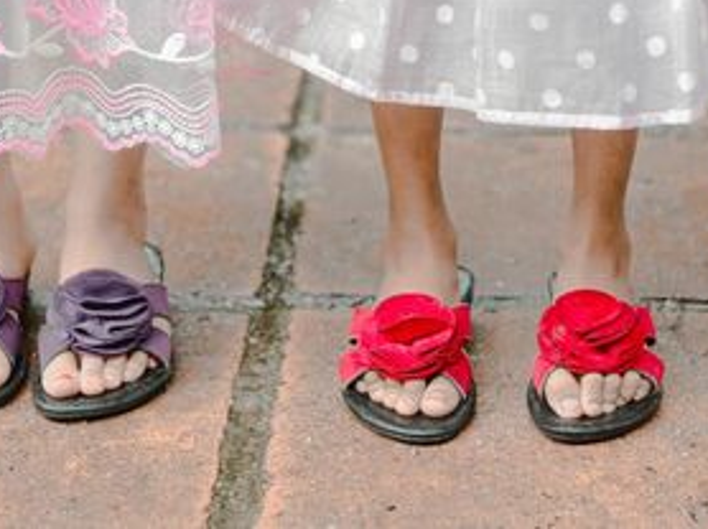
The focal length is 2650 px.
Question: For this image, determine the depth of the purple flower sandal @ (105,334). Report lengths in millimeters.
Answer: Around 1334 millimeters.

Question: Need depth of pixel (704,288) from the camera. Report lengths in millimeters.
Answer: Around 1474 millimeters.

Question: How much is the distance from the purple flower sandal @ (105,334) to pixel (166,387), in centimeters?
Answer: Around 4.6 centimeters.

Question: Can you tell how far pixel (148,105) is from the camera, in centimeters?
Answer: Around 129.1 centimeters.

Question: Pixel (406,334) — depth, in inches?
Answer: Around 52.4 inches.

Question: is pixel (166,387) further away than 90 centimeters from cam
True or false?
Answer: True.

